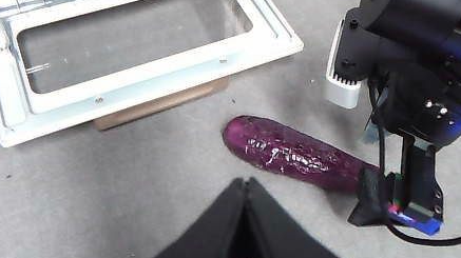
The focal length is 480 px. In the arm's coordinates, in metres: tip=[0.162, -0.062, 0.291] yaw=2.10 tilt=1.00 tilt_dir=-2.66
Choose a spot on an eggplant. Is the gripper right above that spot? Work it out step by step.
Eggplant: at (294, 154)
Where the gripper would land: below the image
Gap right in the image ≈ 0.063 m
Gap up in the image ≈ 0.168 m
Image right, in the arm's axes = (cos(yaw), sin(yaw)) = (cos(2.10), sin(2.10)) = (-0.505, 0.863)
Image up, in the arm's axes = (-sin(yaw), cos(yaw)) = (-0.863, -0.505)
Move = gap right · image right + gap up · image up = 0.063 · (-0.505, 0.863) + 0.168 · (-0.863, -0.505) = (-0.177, -0.030) m
Target = tip + move = (0.162, -0.062) + (-0.177, -0.030) = (-0.015, -0.092) m
Length of the move = √((-0.177)² + (-0.030)²) = 0.180 m
Lined up (within 0.02 m)? 0.180 ≥ 0.02, so no
